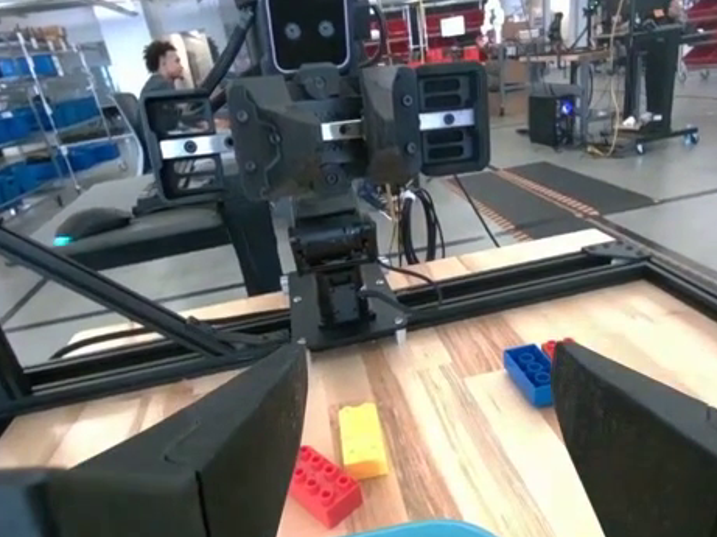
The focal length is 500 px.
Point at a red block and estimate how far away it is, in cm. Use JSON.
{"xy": [325, 492], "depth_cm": 35.3}
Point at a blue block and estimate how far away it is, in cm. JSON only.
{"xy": [526, 361], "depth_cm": 45.5}
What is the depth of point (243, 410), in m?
0.07
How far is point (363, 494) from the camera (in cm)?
37.2
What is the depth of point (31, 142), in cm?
450.1
